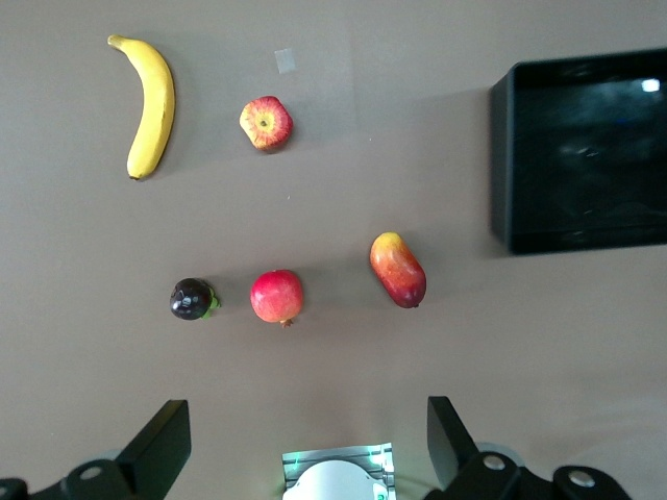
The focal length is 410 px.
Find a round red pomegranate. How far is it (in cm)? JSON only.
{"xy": [276, 292], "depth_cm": 57.2}
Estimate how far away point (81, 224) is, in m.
0.606
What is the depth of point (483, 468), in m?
0.102
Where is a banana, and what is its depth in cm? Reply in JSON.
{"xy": [153, 130], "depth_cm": 54.5}
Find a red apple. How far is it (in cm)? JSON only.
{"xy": [265, 120], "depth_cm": 52.3}
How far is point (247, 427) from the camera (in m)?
0.697
